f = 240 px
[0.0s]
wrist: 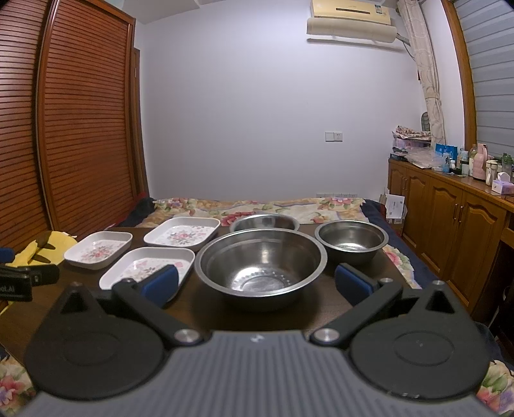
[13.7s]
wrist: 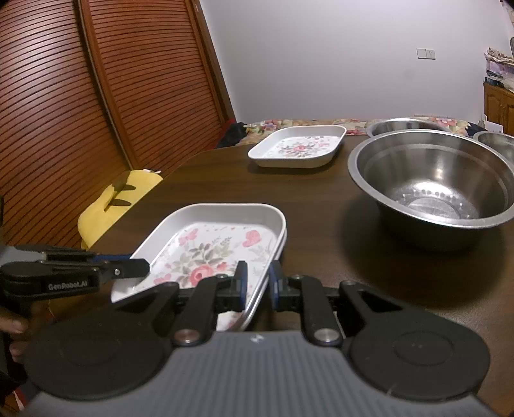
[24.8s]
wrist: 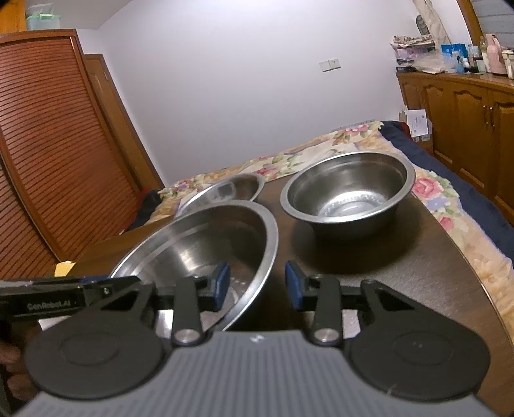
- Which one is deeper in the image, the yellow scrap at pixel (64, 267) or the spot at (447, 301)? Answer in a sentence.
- Comparing the spot at (447, 301) with the yellow scrap at pixel (64, 267), the object at greater depth is the yellow scrap at pixel (64, 267).
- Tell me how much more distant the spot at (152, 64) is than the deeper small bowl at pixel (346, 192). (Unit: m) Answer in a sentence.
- The offset in depth of the spot at (152, 64) relative to the deeper small bowl at pixel (346, 192) is 1.48 metres.
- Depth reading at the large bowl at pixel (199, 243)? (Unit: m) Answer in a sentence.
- The large bowl at pixel (199, 243) lies at roughly 0.23 metres from the camera.
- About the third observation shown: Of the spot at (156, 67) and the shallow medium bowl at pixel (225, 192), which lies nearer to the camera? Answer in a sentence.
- Looking at the spot at (156, 67) and the shallow medium bowl at pixel (225, 192), what sits nearer the lens is the shallow medium bowl at pixel (225, 192).
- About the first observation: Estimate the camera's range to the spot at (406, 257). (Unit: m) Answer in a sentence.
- The camera is separated from the spot at (406, 257) by 0.82 metres.
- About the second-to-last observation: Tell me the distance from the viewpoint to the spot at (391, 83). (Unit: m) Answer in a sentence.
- The scene depth at the spot at (391, 83) is 1.53 metres.
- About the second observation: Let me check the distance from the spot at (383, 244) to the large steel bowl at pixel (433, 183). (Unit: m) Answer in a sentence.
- The 3D distance between the spot at (383, 244) and the large steel bowl at pixel (433, 183) comes to 0.12 metres.
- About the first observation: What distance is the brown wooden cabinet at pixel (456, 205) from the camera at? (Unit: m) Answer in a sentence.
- The brown wooden cabinet at pixel (456, 205) has a depth from the camera of 1.05 metres.
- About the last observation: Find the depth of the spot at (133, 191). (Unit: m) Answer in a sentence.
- The spot at (133, 191) has a depth from the camera of 1.30 metres.
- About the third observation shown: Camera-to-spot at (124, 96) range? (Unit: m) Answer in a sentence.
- The distance between the camera and the spot at (124, 96) comes out to 1.90 metres.
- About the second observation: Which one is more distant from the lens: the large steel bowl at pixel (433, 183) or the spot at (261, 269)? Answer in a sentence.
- Between the large steel bowl at pixel (433, 183) and the spot at (261, 269), the greater distance from the camera belongs to the large steel bowl at pixel (433, 183).
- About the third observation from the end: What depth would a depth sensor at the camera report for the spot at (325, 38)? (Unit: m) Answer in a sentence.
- In camera coordinates, the spot at (325, 38) has a depth of 1.75 metres.
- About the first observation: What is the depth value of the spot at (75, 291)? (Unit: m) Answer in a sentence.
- The depth of the spot at (75, 291) is 0.07 metres.
